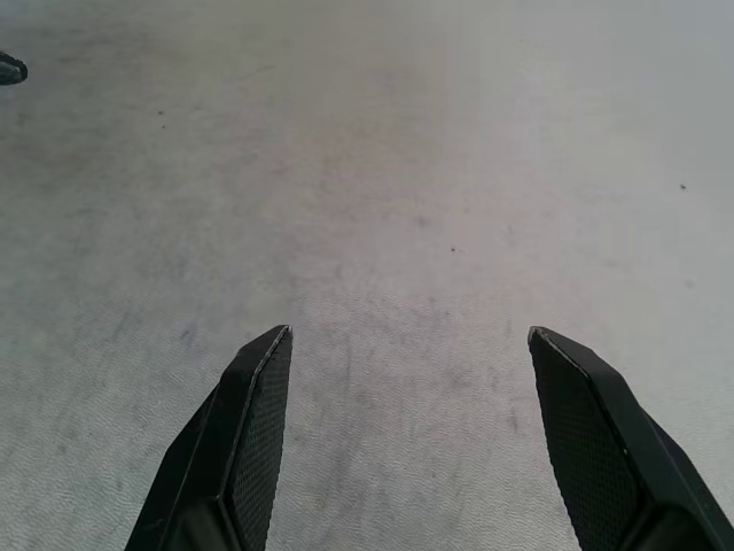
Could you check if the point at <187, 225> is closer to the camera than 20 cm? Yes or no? yes
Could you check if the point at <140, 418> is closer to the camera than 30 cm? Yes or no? yes
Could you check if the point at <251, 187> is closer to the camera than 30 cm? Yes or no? yes
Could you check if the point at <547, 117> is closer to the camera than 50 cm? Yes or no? yes
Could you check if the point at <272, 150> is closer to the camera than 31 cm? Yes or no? yes
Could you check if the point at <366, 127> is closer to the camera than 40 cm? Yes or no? yes
